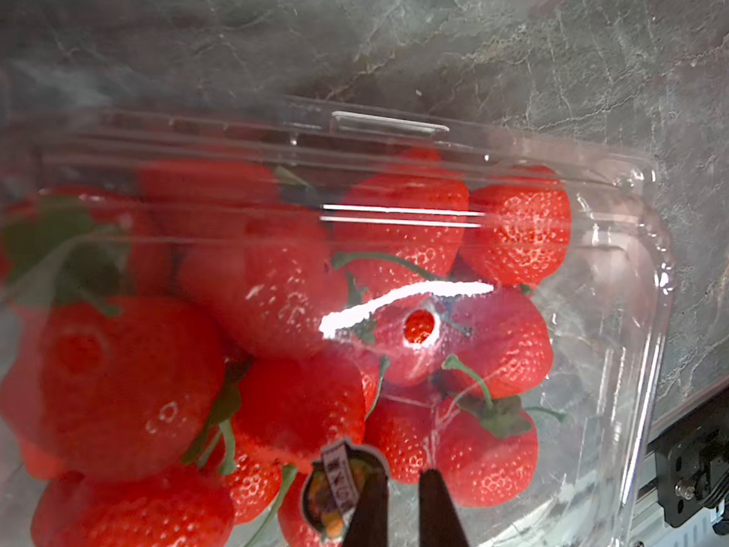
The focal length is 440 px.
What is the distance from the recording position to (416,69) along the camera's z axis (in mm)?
176

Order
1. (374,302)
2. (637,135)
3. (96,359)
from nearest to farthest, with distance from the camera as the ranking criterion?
(96,359)
(374,302)
(637,135)

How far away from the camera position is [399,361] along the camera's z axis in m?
0.132

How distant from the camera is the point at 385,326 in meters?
0.124

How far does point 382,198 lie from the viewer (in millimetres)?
117

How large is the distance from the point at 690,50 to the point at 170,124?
0.267 meters

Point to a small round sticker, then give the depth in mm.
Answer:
(334, 494), 99 mm

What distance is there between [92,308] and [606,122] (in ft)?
0.761

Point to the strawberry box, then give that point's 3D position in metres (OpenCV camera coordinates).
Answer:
(259, 298), at (-0.025, 0.005, 0.111)

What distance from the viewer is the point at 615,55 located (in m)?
0.207

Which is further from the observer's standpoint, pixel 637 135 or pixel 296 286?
pixel 637 135

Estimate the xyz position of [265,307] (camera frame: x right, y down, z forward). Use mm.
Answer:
(-24, 7, 112)

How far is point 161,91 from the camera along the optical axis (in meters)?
0.150

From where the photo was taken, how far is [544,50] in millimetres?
193

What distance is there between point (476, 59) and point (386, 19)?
0.143ft

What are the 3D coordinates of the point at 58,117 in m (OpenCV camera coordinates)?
(-0.094, -0.046, 0.143)

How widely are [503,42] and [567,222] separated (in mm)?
95

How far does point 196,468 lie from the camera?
0.125 metres

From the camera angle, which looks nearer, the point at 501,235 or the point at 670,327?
the point at 501,235
